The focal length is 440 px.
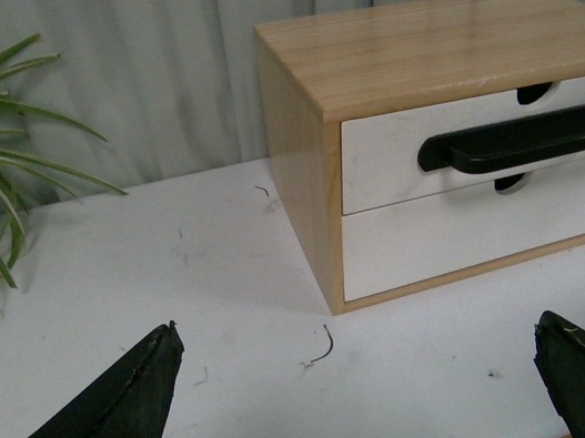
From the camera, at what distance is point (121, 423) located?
0.08m

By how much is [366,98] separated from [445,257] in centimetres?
18.8

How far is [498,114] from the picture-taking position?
328mm

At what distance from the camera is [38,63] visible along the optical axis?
0.50 meters

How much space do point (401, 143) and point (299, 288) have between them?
0.20m

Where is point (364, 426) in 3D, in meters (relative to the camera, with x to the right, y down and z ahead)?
(0.054, 0.156, 0.328)

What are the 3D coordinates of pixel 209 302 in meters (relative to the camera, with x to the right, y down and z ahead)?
(-0.083, 0.083, 0.445)

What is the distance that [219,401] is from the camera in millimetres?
355

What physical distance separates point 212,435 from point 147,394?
0.28 metres

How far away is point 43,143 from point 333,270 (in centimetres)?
40.9

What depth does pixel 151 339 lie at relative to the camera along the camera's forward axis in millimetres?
91

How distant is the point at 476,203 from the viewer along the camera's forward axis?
0.38 m

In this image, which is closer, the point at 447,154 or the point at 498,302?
the point at 447,154

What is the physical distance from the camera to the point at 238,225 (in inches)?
21.41

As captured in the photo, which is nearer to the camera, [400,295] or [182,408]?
[182,408]

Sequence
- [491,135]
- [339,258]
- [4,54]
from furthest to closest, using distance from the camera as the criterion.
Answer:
[4,54] → [339,258] → [491,135]

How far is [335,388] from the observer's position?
1.167ft
